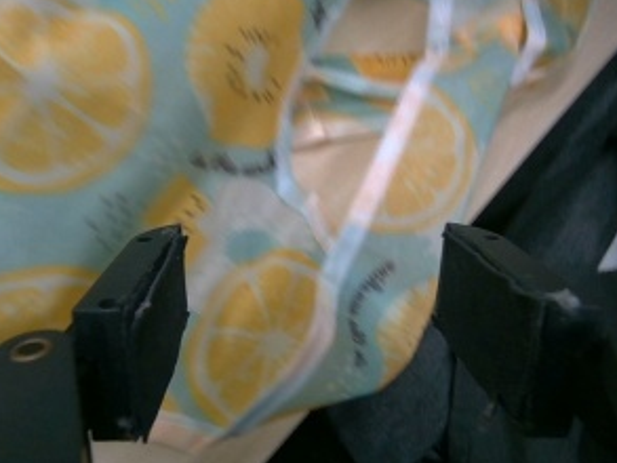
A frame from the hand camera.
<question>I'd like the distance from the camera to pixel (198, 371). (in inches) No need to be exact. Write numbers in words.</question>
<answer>five inches</answer>
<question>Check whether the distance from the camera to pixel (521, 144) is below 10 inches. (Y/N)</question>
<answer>Y</answer>
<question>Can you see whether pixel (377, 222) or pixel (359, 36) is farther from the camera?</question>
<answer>pixel (359, 36)</answer>
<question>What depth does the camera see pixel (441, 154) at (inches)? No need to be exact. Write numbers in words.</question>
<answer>six inches</answer>
